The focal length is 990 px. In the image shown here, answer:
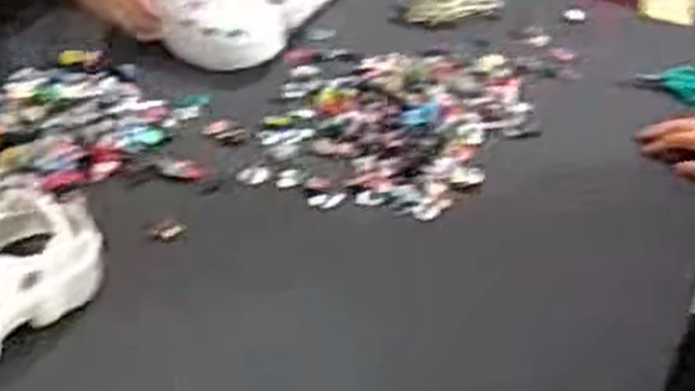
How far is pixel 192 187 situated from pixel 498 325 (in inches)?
14.58

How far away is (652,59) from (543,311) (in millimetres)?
486

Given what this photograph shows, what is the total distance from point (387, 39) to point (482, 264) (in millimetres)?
471

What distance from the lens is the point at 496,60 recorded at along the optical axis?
4.359ft

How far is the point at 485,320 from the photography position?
1.084 meters

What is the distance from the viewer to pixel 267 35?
133.8cm

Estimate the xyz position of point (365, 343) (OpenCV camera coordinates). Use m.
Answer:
(0.018, 0.157, 1.074)

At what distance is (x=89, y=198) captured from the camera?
1072mm

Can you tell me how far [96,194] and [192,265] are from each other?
14.0 cm

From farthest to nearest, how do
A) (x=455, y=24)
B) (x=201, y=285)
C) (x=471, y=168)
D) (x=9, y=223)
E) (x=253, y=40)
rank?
(x=455, y=24), (x=253, y=40), (x=471, y=168), (x=201, y=285), (x=9, y=223)

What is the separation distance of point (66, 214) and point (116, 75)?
0.385m

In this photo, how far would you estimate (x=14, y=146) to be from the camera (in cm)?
108.8

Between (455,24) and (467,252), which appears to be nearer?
(467,252)

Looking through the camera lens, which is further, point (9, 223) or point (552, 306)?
point (552, 306)

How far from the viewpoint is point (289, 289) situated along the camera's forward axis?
1.071 meters

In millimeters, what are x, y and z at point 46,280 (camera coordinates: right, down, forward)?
(-279, 80, 904)

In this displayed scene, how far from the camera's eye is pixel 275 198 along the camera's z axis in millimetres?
1119

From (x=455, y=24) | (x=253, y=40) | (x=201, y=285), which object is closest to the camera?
(x=201, y=285)

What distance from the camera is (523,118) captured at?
1.269 m

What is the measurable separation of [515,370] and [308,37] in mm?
579

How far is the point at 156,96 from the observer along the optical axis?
1250 mm

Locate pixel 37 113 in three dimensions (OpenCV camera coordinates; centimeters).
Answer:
(-36.9, -9.7, 114.8)
